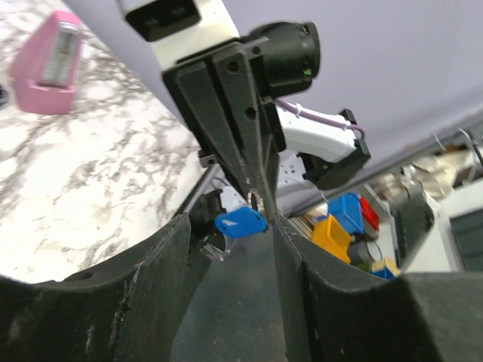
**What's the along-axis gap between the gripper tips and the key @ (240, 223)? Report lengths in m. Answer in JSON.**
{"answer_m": 0.026}

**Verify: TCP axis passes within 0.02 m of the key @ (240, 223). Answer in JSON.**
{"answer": false}

